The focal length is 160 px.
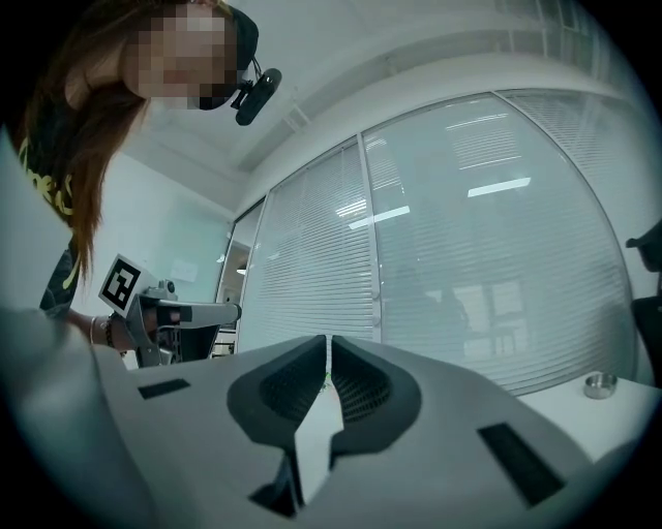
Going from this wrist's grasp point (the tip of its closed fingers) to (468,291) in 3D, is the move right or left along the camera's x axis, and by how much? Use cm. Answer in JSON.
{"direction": "right", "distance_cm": 44.3}

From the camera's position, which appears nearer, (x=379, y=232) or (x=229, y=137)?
(x=379, y=232)

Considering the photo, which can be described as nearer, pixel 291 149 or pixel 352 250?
pixel 352 250

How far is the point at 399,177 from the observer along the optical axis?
0.688m

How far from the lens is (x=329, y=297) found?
71.1 cm

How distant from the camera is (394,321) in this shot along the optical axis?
0.506m

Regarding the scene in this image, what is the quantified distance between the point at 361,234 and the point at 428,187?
374mm

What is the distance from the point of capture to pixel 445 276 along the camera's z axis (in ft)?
1.502

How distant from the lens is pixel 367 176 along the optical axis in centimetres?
80.7

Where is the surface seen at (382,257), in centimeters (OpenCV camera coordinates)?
(20.5, -1.3, 61.3)

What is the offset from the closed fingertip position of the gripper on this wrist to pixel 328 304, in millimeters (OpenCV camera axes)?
(-8, 146, 593)

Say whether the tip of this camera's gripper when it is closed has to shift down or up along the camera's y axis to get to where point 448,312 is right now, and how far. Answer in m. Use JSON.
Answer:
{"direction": "down", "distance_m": 0.112}

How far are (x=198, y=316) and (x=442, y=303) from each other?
0.595 meters

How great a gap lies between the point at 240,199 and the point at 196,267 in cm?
129.7

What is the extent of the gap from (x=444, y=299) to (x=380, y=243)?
0.327 meters

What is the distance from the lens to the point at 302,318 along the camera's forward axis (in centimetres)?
75.6

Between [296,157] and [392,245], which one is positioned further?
[296,157]

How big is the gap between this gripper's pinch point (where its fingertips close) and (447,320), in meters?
0.503

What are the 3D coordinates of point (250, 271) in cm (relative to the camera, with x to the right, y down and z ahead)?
(-68.9, 8.7, 123.9)

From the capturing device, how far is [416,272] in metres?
0.521

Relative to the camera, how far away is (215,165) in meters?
1.952

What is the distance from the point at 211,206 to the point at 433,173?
8.240 feet

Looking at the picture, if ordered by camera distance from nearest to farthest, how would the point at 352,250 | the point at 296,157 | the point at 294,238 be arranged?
1. the point at 352,250
2. the point at 294,238
3. the point at 296,157

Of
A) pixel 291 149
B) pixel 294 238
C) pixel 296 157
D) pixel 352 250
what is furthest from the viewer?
pixel 291 149

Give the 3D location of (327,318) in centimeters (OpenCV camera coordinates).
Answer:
(-1.9, 26.0, 67.6)

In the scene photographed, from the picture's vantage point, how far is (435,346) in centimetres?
40.4

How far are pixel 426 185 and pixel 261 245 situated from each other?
1.266 metres
